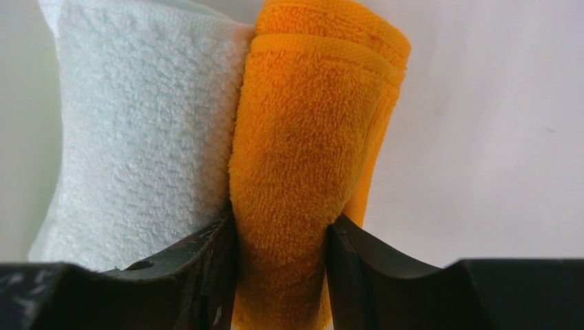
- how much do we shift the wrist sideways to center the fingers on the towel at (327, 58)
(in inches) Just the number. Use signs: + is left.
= -0.6
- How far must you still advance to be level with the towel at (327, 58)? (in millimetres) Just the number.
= 8
